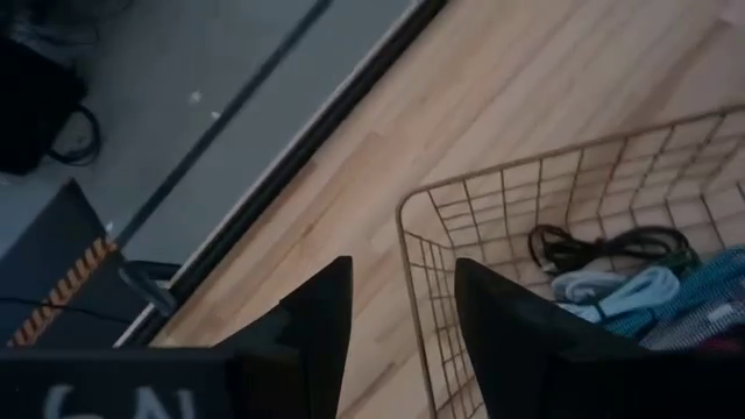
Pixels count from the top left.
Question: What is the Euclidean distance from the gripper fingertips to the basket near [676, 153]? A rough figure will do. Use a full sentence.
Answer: The distance from the fingertips to the basket near [676, 153] is 15 in.

